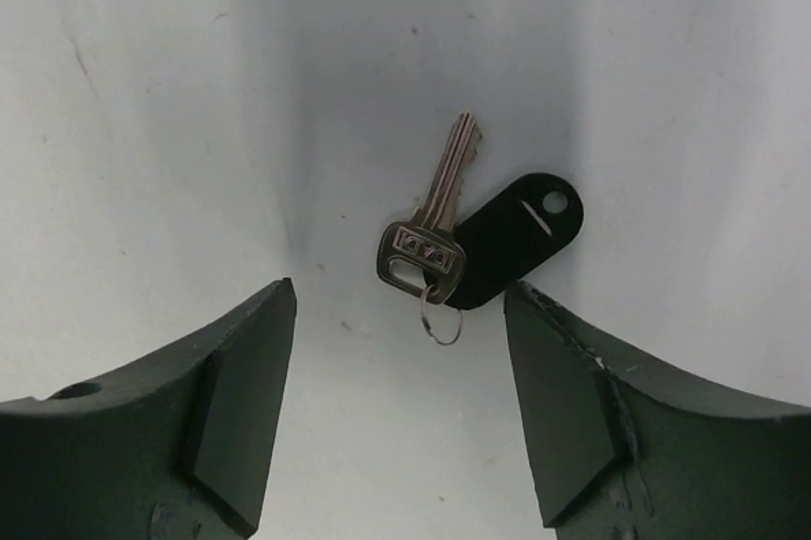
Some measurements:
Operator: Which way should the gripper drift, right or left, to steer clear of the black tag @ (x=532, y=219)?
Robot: left
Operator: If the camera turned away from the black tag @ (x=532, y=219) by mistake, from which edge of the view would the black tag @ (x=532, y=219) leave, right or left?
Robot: right
